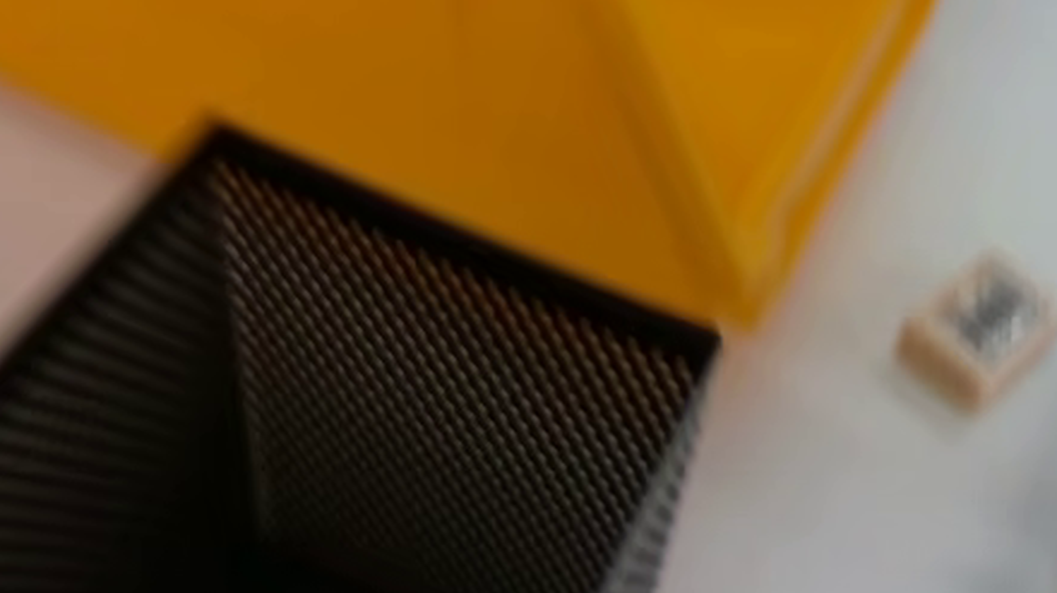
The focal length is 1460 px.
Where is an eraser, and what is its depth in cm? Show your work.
Position in the image: (993, 322)
Edges: (930, 382), (1030, 282)
Size in pixels = √((1030 − 930)² + (382 − 282)²) = 141 px
Physical size ≈ 3.2 cm
Distance = focal length × physical size ÷ size in pixels = 1460 × 3.2 ÷ 141 = 33.1 cm
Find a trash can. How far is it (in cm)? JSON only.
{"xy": [320, 478], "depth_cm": 23.7}
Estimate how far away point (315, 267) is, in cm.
19.7
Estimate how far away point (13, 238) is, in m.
0.304
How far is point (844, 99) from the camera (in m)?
0.298
